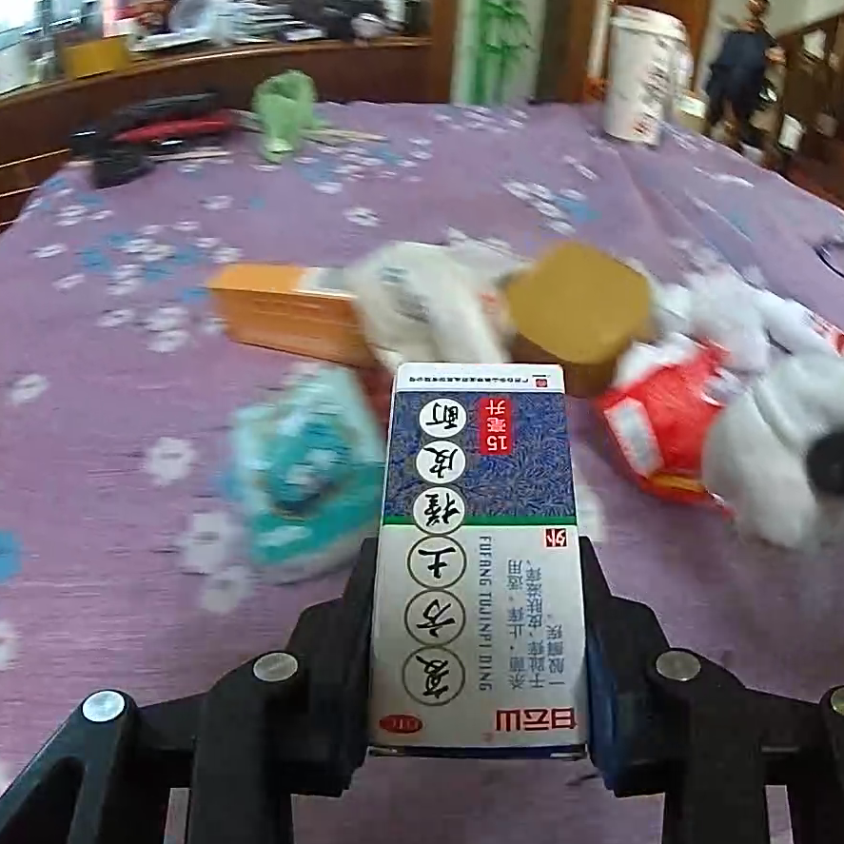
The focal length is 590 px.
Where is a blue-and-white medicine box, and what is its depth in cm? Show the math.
Location: (480, 560)
Edge pixels: (378, 561), (579, 561)
Size in pixels = 579 - 378 = 201 px
Real size ≈ 3.4 cm
Depth = focal length * real size / size in pixels = 590 * 3.4 / 201 = 10.0 cm
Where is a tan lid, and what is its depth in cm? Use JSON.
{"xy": [581, 313], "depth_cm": 26.6}
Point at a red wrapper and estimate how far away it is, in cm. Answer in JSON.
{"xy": [656, 418], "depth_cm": 24.5}
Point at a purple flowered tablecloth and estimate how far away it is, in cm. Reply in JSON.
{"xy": [120, 456], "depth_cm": 22.0}
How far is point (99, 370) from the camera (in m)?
0.26
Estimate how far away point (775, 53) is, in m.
2.36
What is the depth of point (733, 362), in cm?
30.6
